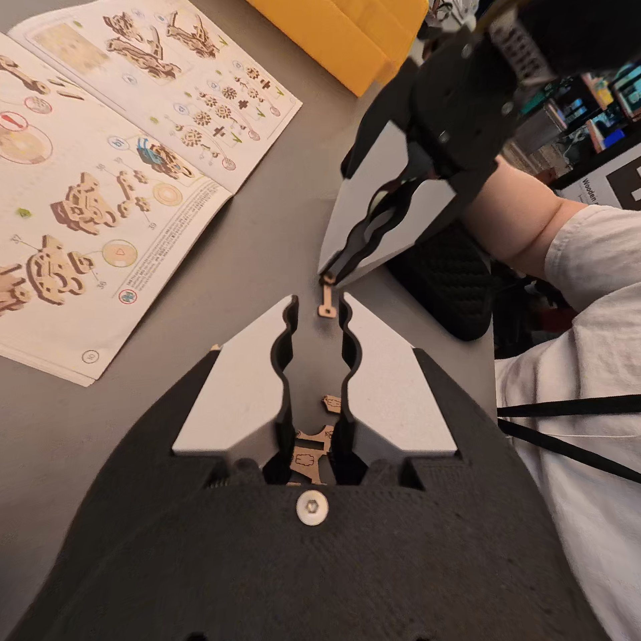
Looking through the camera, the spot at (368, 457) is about 0.07 metres away.
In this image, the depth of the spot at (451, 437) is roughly 0.07 metres.
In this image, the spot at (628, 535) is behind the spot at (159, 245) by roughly 0.05 metres.
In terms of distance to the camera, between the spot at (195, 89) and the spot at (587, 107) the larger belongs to the spot at (587, 107).
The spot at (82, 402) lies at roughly 0.13 metres from the camera.
